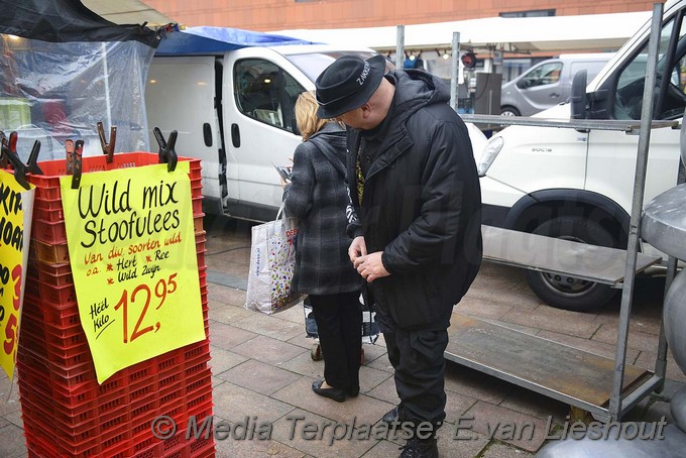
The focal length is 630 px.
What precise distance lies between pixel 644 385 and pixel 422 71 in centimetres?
219

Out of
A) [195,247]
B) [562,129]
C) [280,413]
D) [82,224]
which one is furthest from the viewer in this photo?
[562,129]

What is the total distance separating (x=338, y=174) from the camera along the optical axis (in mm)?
3574

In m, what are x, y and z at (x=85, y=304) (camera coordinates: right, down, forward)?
(-0.95, 0.28, 2.32)

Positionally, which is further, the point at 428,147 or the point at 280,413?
the point at 280,413

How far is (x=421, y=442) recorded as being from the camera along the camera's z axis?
309 cm

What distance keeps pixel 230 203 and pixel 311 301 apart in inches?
159

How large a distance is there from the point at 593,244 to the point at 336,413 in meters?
2.73

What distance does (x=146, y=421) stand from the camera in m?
2.59

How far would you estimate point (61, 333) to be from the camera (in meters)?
2.32

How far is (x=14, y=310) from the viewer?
2426 millimetres

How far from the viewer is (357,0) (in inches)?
1166

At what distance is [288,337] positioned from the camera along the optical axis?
478 centimetres

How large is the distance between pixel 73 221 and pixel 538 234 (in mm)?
4039

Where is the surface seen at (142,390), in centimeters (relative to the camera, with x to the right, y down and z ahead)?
(-82, 66, 258)

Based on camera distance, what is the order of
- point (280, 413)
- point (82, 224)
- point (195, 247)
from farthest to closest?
1. point (280, 413)
2. point (195, 247)
3. point (82, 224)

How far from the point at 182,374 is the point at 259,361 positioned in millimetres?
1674

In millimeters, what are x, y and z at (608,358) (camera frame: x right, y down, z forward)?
(1682, 820, 4000)

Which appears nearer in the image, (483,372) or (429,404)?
(429,404)

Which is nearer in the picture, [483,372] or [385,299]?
[385,299]

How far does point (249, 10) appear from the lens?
32344 mm

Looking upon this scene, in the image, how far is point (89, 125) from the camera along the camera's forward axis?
20.7 feet

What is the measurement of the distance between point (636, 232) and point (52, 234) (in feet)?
8.65
